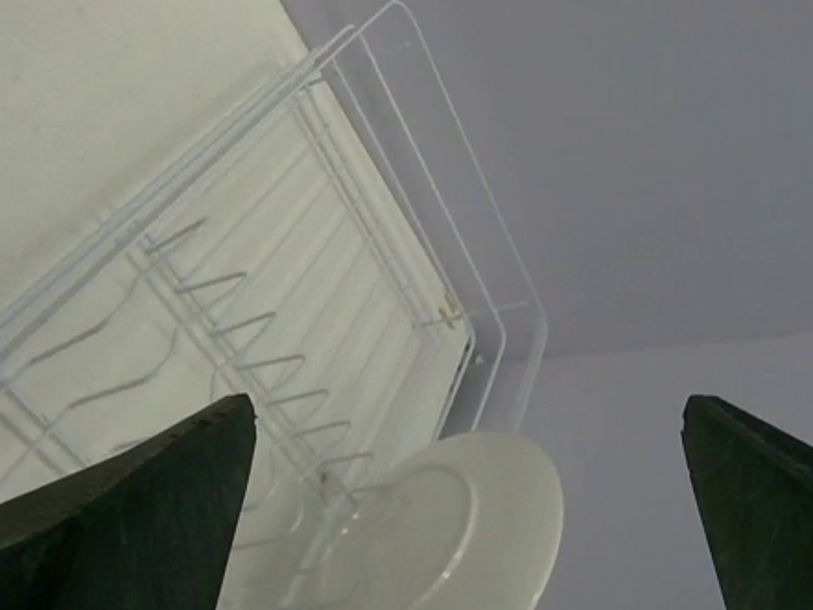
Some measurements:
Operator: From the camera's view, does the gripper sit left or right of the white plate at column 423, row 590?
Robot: right
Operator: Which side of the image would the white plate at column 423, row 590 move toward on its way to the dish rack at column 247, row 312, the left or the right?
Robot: left
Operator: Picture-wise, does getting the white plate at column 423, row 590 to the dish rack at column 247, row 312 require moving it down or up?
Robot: up
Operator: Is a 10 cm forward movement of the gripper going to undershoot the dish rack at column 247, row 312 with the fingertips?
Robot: yes
